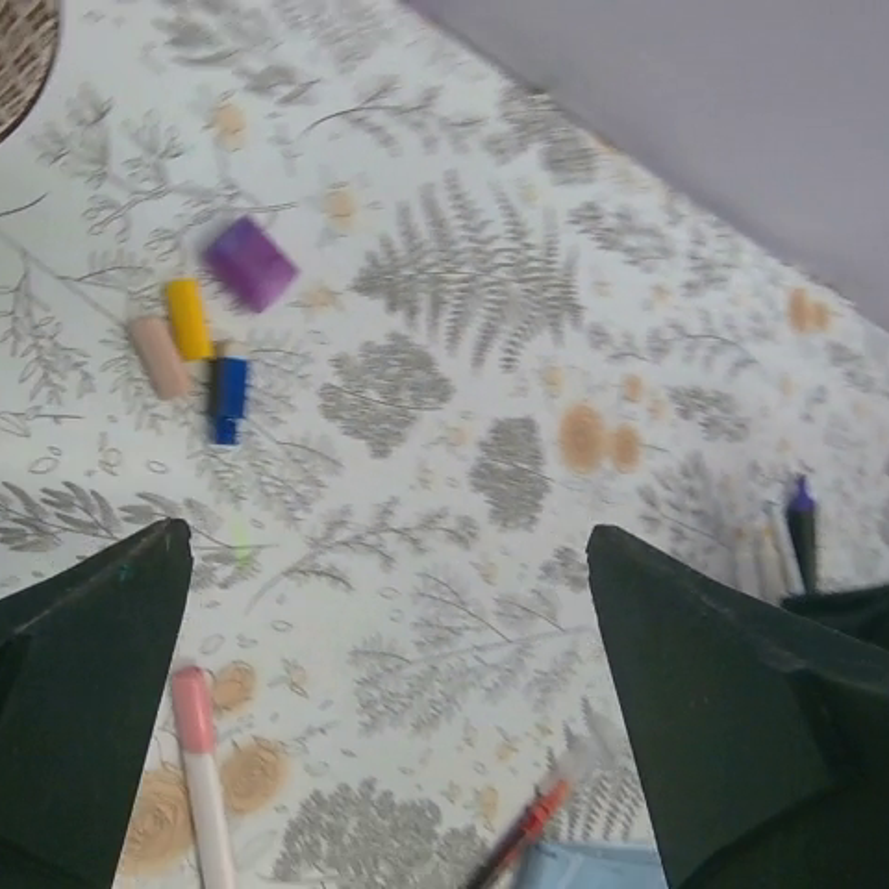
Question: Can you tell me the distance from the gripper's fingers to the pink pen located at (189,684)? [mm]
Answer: approx. 161 mm

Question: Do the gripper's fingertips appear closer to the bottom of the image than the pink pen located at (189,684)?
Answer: no

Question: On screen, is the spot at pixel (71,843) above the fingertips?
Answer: no

